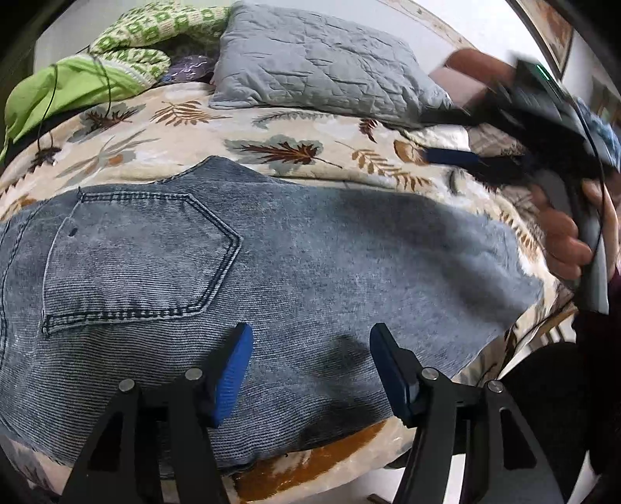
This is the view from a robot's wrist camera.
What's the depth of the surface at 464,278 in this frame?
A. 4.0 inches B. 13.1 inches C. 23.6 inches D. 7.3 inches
D. 7.3 inches
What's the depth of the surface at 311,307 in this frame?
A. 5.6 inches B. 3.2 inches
A. 5.6 inches
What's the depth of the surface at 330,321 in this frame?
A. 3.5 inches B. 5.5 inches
B. 5.5 inches
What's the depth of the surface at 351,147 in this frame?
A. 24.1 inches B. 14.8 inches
B. 14.8 inches
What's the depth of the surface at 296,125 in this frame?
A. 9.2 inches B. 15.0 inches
B. 15.0 inches
